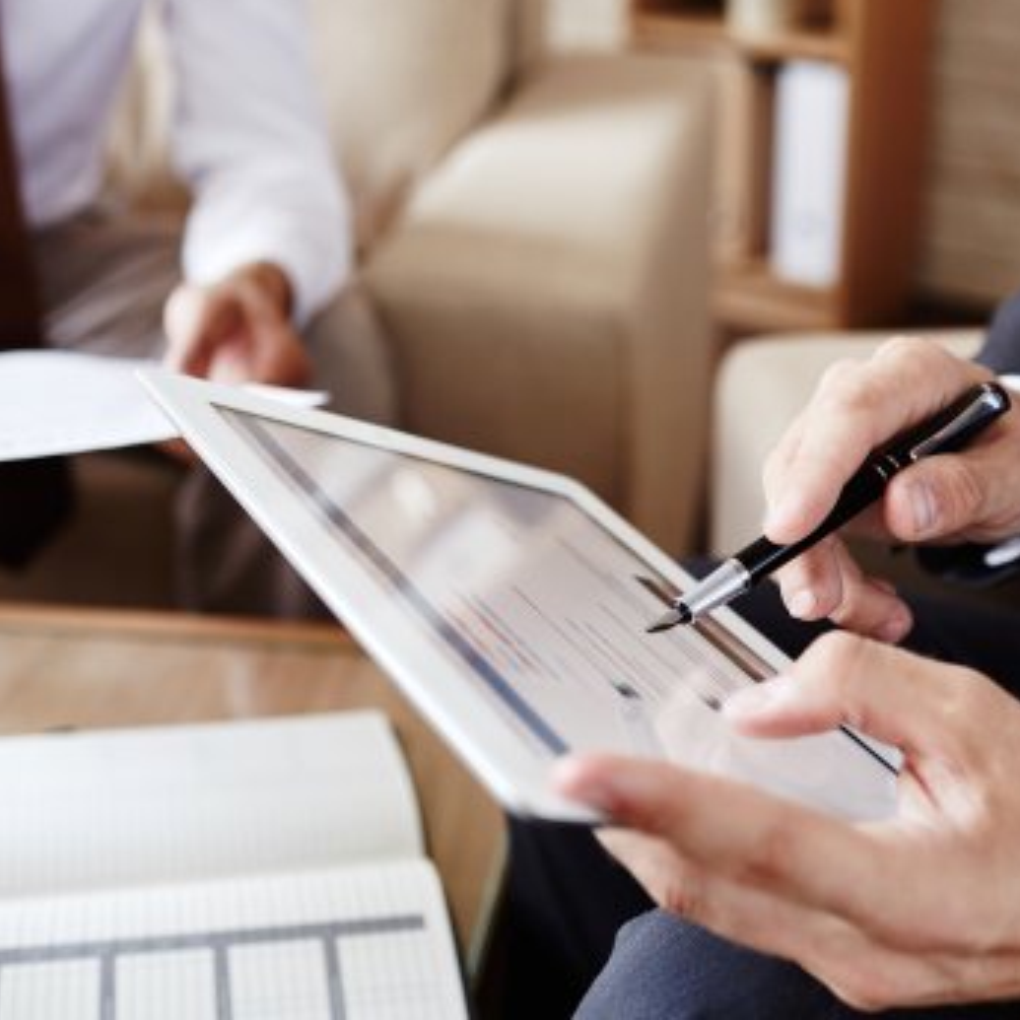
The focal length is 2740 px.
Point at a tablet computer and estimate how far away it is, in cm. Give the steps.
Pixel: (510, 604)
Opposite edges: (143, 379), (876, 817)
Size in the image = sqrt((876 - 143)^2 + (817 - 379)^2) = 854 px
Real size: about 24.2 cm
Depth = focal length * real size / size in the image = 2740 * 24.2 / 854 = 77.6 cm
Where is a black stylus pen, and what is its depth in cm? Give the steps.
Pixel: (850, 501)
Opposite edges: (648, 631), (1003, 388)
Size in the image = sqrt((1003 - 648)^2 + (631 - 388)^2) = 430 px
Real size: about 13.3 cm
Depth = focal length * real size / size in the image = 2740 * 13.3 / 430 = 84.7 cm
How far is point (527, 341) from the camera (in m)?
1.356
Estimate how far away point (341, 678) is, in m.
1.038
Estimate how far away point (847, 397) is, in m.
0.847
